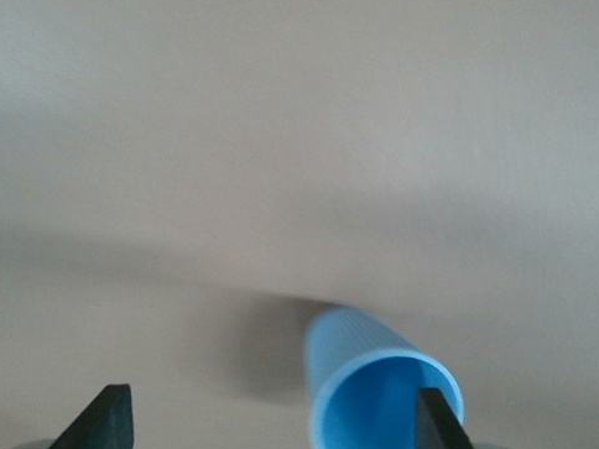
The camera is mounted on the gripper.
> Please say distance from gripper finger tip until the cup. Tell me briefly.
15.4cm from the fingertips.
